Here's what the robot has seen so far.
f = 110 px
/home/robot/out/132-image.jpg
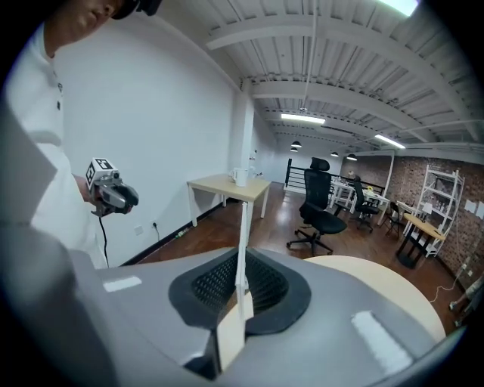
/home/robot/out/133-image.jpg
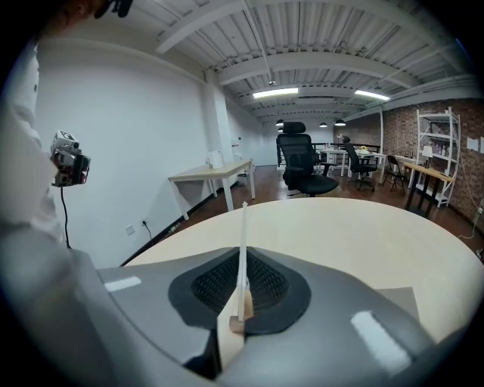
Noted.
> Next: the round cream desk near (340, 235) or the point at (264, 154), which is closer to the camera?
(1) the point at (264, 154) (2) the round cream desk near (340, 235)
(2)
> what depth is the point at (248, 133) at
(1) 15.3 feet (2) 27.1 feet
(1)
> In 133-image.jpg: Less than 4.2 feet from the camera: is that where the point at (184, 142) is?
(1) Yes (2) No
(2)
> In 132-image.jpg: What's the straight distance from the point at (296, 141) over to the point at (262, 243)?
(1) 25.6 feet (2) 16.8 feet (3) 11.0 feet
(2)
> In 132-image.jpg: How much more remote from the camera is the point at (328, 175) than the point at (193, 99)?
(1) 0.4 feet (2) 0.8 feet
(2)
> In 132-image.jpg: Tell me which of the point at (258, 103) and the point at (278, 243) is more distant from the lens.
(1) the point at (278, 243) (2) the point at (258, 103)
(2)
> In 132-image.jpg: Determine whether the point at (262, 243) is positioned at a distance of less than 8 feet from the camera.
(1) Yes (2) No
(1)
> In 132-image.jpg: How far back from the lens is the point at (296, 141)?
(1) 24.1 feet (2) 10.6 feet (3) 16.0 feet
(3)
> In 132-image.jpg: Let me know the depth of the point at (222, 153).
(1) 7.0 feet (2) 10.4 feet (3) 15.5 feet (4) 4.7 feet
(1)
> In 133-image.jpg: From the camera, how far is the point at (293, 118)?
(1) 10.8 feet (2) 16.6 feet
(2)
